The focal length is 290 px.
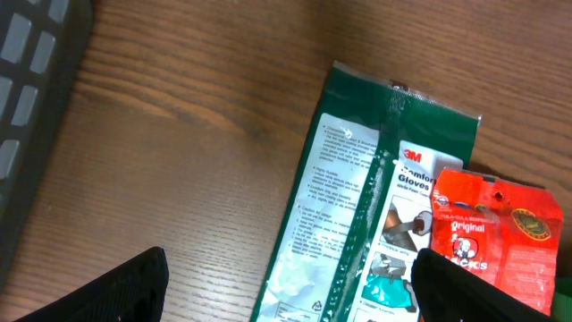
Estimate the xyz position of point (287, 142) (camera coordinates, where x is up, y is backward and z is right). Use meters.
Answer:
(0.016, -0.249, 0.001)

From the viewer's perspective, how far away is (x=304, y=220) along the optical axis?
0.237 metres

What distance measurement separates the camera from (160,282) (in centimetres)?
9.3

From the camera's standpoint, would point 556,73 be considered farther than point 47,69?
Yes

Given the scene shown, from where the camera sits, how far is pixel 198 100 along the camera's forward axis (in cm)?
24.6

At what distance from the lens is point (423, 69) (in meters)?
0.258

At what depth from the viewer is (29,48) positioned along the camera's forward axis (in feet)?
0.583

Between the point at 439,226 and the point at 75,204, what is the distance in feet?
0.970

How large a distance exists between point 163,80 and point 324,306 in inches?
9.02

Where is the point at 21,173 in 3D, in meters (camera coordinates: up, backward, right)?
(-0.009, -0.208, -0.192)

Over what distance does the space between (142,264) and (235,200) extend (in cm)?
16.3

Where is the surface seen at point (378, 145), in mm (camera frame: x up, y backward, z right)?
(13, -243, 78)

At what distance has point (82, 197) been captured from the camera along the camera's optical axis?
23.8 cm

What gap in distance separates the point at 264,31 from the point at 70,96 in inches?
6.78

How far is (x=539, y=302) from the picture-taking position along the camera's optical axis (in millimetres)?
218

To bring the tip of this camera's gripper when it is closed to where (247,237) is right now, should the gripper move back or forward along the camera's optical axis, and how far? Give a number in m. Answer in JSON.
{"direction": "forward", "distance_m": 0.149}

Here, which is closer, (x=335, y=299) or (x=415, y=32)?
(x=335, y=299)

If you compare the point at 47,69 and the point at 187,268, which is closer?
the point at 47,69

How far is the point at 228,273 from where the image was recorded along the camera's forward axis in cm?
24.2

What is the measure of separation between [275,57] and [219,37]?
0.051m

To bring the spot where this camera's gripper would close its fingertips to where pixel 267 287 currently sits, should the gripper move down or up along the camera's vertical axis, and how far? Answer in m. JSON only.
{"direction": "down", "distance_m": 0.069}

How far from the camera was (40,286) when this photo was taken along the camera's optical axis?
23.4cm

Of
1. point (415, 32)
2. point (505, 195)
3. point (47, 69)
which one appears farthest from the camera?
point (415, 32)

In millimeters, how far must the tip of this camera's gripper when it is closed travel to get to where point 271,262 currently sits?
153

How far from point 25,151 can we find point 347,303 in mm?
265

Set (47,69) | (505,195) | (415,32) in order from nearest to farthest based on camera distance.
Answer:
(47,69) → (505,195) → (415,32)

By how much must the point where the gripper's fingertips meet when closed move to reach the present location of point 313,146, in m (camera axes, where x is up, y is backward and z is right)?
(0.046, -0.146, 0.024)
